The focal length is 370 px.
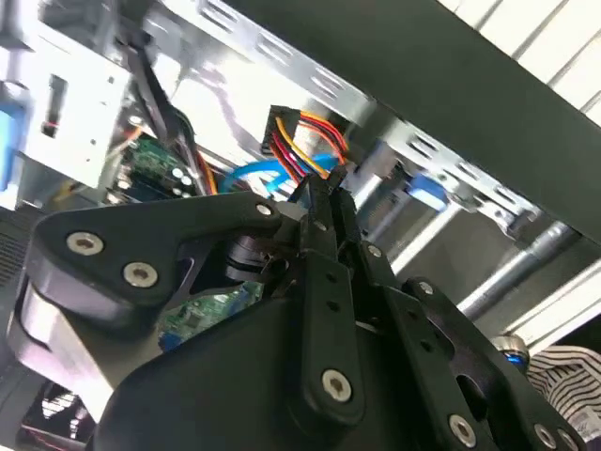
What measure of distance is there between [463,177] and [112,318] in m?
0.143

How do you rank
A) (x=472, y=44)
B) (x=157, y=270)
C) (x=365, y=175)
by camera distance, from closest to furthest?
(x=157, y=270), (x=472, y=44), (x=365, y=175)

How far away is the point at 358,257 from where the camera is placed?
12.1 centimetres

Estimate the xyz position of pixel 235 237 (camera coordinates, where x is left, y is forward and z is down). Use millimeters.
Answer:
(18, 103, 4)

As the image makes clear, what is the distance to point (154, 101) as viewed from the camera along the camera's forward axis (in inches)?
7.46

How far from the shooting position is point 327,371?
6.5cm

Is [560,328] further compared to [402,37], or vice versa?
[560,328]

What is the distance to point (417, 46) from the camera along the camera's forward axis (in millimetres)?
128

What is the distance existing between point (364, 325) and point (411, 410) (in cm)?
2.5

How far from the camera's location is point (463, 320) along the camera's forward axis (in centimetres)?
10.9

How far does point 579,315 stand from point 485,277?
339mm

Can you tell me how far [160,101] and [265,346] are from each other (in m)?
0.161

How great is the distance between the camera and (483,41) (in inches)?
4.95

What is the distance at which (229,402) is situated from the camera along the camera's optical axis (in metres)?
0.060

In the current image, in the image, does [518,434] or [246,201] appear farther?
[246,201]

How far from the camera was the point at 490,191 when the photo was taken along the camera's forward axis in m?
0.161

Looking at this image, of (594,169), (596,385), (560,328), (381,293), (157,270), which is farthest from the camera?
(596,385)

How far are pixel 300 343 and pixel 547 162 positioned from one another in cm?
13.5

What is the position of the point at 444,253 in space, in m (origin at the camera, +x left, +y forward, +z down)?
(-0.103, 0.263, 0.021)

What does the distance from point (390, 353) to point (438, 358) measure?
0.035 ft

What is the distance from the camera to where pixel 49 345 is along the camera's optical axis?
0.232ft

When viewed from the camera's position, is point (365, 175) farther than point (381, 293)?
Yes

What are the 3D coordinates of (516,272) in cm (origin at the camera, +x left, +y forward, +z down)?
(-10.9, 18.5, 2.5)
